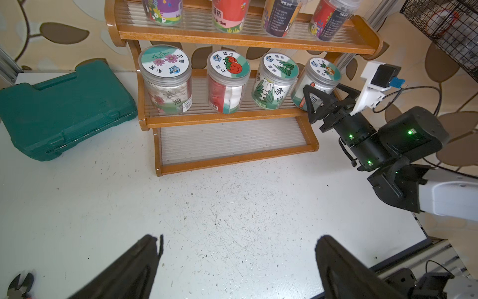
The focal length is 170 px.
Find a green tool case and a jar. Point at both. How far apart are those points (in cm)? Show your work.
Green tool case: pixel (53, 113), depth: about 38.8 cm
Jar: pixel (165, 63), depth: about 27.9 cm
Gap across the image: about 31.3 cm
Depth gap = 38.8 - 27.9 = 10.9 cm
Distance = sqrt(gap across the image^2 + depth gap^2) = sqrt(31.3^2 + 10.9^2) = 33.1 cm
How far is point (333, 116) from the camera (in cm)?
34.8
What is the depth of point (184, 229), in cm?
39.0
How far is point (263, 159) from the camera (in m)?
0.513
